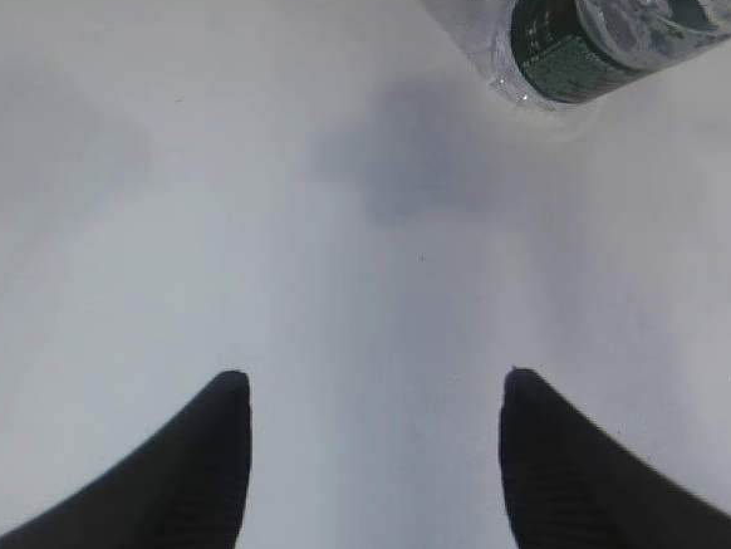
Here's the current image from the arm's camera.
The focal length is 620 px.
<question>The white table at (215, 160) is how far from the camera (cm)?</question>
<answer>around 28.6 cm</answer>
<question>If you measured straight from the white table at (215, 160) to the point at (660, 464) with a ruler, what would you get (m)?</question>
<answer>around 0.282 m</answer>
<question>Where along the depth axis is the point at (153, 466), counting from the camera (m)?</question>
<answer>around 0.084 m</answer>
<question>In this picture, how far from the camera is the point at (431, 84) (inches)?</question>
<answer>around 12.0 in</answer>
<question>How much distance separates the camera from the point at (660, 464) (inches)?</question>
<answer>around 13.4 in</answer>
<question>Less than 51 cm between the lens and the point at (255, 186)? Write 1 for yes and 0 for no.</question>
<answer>1</answer>
